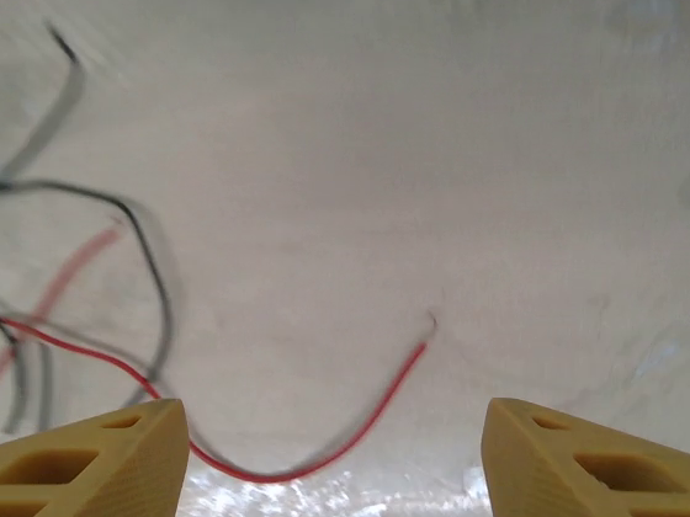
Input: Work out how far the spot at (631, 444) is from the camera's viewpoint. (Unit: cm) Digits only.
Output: 7.5
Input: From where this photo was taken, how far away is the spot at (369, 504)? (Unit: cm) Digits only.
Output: 22.9
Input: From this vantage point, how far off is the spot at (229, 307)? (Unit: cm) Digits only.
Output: 24.3
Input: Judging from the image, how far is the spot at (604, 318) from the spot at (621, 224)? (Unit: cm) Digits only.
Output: 4.2
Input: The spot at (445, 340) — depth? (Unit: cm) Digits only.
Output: 22.5
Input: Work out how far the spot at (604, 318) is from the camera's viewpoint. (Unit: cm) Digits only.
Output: 21.4
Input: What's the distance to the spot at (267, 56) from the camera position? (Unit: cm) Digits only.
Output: 24.3
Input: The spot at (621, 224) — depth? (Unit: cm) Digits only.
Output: 21.3
